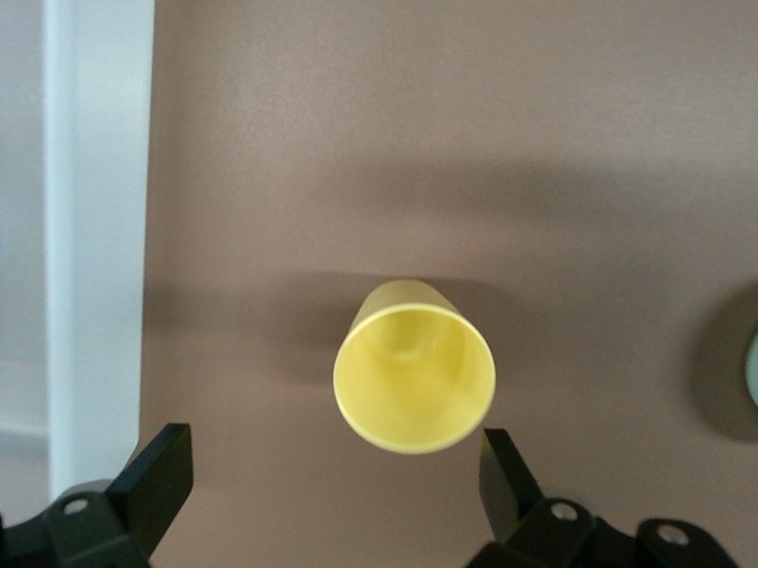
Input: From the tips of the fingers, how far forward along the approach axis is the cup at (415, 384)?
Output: About 12.9 centimetres
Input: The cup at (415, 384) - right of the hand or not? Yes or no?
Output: Yes
